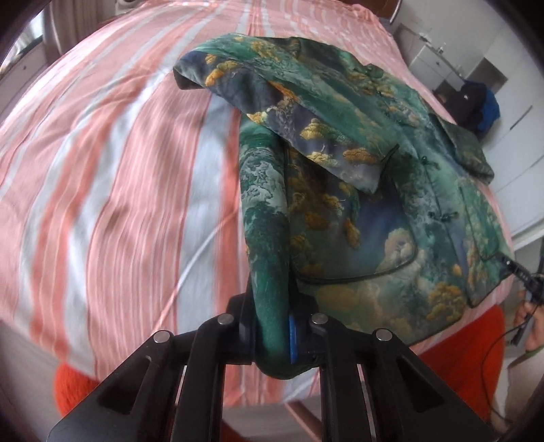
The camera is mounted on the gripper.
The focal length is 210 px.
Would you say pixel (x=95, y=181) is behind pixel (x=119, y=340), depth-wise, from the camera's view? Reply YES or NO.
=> YES
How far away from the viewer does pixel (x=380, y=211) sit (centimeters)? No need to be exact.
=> Roughly 15 cm.
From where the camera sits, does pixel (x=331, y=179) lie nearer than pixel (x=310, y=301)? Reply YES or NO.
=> NO
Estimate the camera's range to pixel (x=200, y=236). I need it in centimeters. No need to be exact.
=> It's about 12 cm away.
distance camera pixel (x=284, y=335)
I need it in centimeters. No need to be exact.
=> That's 7 cm.
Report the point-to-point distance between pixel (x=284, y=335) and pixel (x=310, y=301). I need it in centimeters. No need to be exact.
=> I get 2 cm.
